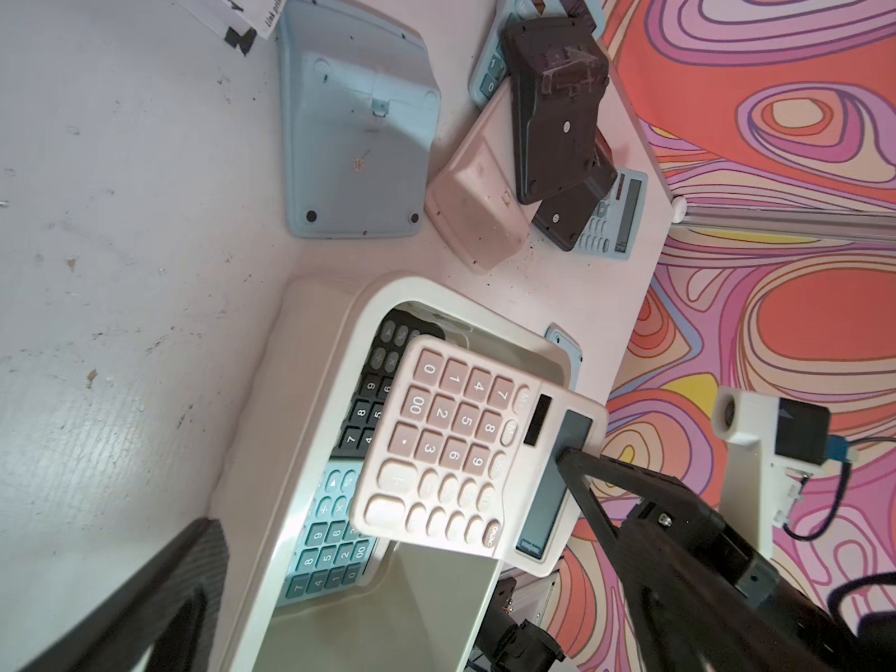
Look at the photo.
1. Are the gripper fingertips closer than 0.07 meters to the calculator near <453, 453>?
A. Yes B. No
B
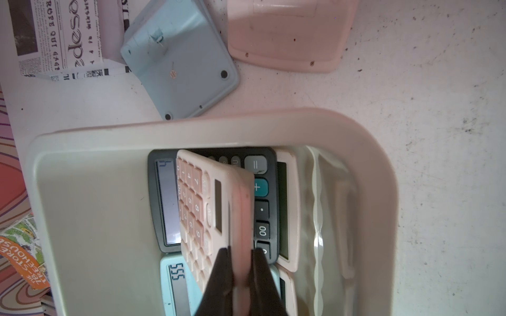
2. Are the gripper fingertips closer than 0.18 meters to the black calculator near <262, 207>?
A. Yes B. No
A
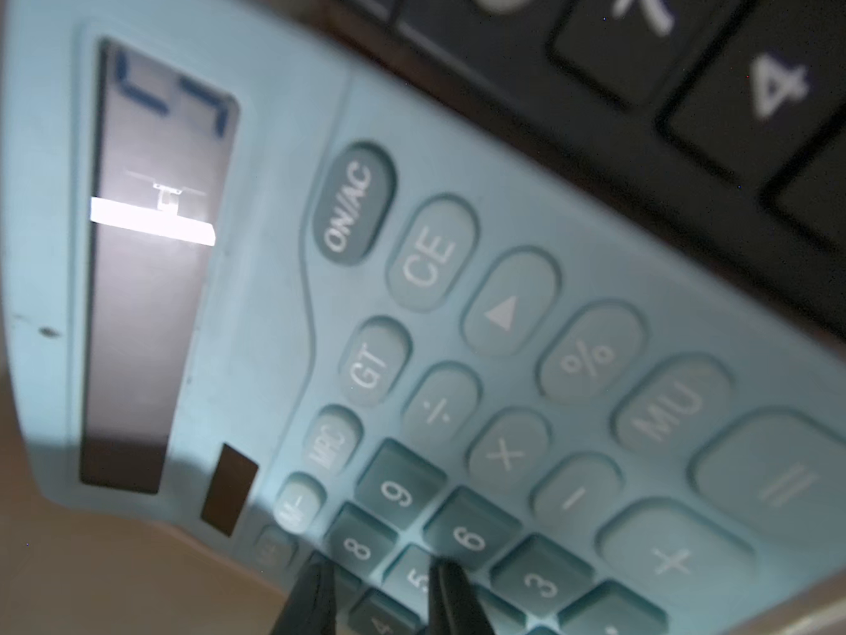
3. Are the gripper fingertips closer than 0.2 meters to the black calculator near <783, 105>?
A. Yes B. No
A
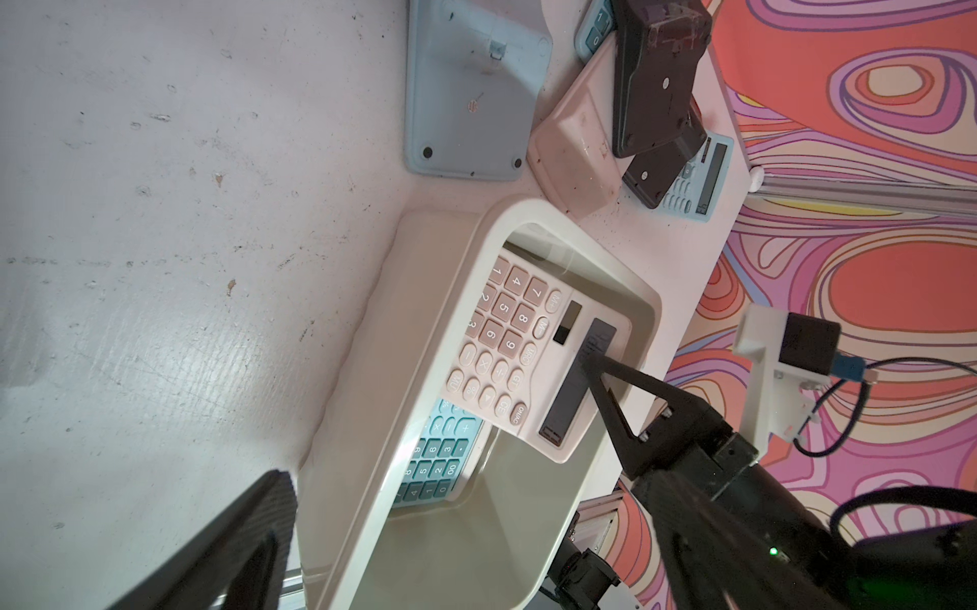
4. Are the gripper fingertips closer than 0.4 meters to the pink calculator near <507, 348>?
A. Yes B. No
A
